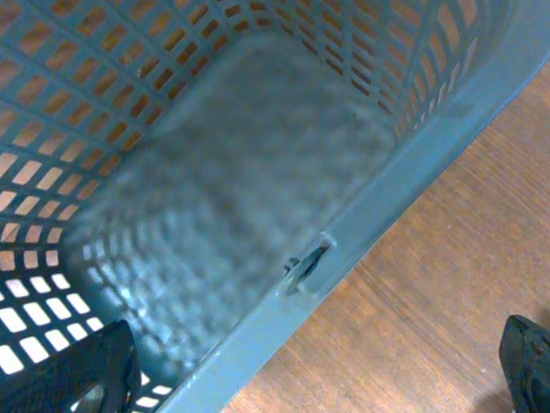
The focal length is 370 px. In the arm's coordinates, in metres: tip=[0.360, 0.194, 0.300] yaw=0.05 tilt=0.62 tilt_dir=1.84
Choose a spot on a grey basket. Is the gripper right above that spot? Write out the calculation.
Grey basket: pixel (76, 69)
Going straight down, the gripper lands at: (364, 282)
Offset right in the picture: about -0.220 m
Offset up in the picture: about 0.168 m
Picture right, in the arm's axes = (cos(yaw), sin(yaw)) = (cos(0.05), sin(0.05)) = (0.999, 0.050)
Picture up, in the arm's axes = (-sin(yaw), cos(yaw)) = (-0.050, 0.999)
Move = offset right * picture right + offset up * picture up = -0.220 * (0.999, 0.050) + 0.168 * (-0.050, 0.999) = (-0.228, 0.157) m
New position = tip + move = (0.360, 0.194) + (-0.228, 0.157) = (0.132, 0.351) m
Distance to move = sqrt((-0.228)^2 + 0.157^2) = 0.277 m
Lined up (within 0.02 m)? 0.277 >= 0.02, so no
